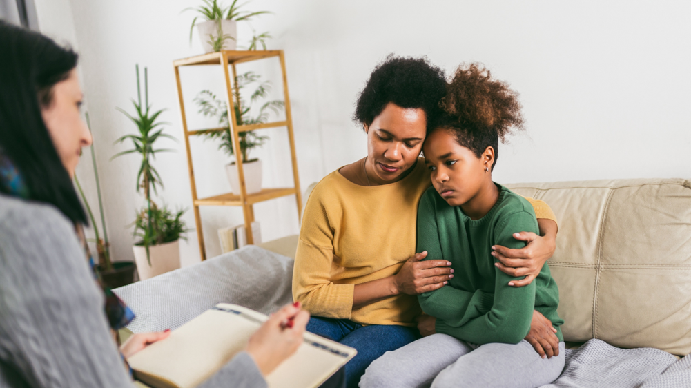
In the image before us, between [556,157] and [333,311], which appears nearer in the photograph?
[333,311]

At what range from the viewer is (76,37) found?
130 inches

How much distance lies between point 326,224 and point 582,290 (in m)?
0.68

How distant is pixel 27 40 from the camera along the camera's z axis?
0.53m

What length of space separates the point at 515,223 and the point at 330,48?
1443 mm

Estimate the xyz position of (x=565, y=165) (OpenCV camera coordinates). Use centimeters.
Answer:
(75, -10, 158)

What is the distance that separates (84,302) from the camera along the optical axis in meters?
0.48

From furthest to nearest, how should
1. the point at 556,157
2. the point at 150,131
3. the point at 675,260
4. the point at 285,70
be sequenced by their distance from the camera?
1. the point at 150,131
2. the point at 285,70
3. the point at 556,157
4. the point at 675,260

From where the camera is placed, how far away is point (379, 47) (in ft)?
6.52

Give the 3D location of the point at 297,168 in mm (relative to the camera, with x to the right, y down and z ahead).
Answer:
(-253, -134, 2447)

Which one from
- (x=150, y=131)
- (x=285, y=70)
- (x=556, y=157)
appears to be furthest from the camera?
(x=150, y=131)

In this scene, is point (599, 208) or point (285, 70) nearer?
point (599, 208)

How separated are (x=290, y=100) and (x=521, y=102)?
47.8 inches

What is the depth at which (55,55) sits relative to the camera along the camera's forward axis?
0.55 metres

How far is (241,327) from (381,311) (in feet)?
1.55

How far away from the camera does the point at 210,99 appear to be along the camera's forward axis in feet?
8.88

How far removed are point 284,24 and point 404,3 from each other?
708 mm

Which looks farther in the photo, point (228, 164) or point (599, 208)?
point (228, 164)

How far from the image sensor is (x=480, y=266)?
1097mm

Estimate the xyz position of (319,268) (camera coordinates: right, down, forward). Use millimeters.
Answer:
(-66, 192, 1190)

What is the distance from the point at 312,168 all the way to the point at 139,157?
1.49m

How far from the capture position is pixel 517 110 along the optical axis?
1.10 meters

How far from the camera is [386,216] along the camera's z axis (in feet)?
3.96
